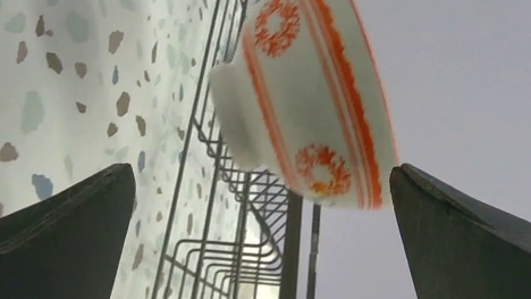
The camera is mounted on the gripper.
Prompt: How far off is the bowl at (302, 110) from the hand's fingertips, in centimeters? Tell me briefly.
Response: Something like 2.9 cm.

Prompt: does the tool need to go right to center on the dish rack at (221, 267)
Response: no

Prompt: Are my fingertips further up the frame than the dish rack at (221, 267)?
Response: Yes.

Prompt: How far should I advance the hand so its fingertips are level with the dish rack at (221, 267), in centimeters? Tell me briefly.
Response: About 12.7 cm.

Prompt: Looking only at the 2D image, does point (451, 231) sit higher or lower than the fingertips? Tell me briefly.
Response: Point (451, 231) is lower in the 2D image.

